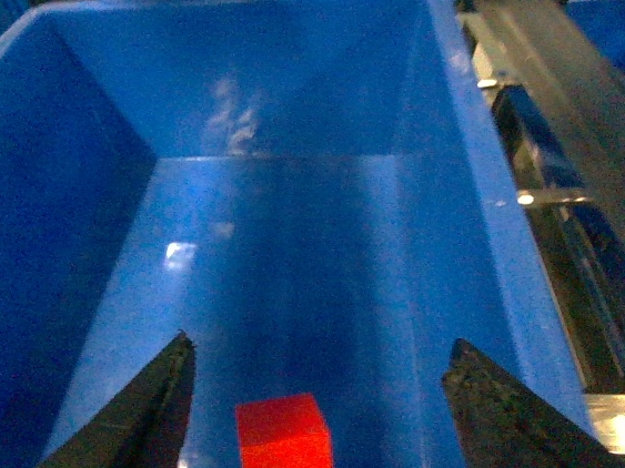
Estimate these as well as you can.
What lateral and vertical jog brings the TCP onto the line toward the red magnetic block at (286, 455), in mm? Use signs: + is left and down.
[8, 82]
Give the lateral move that would center the gripper on the large blue crate at (281, 230). Use mm. Positive means left.
14
What is the distance between the camera and the large blue crate at (281, 230), in mm?
420
What's the range from the camera to the red magnetic block at (286, 455), in mm?
171
